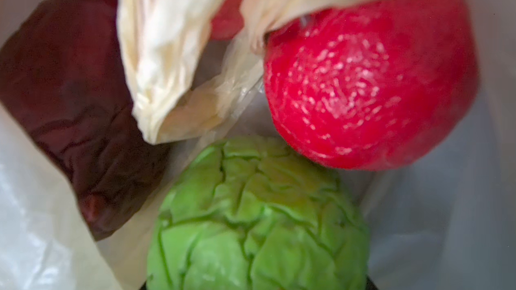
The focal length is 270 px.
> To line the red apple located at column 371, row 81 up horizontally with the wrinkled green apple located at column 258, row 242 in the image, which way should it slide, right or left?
left
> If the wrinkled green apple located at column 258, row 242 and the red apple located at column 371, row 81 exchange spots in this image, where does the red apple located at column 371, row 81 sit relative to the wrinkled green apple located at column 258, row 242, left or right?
left
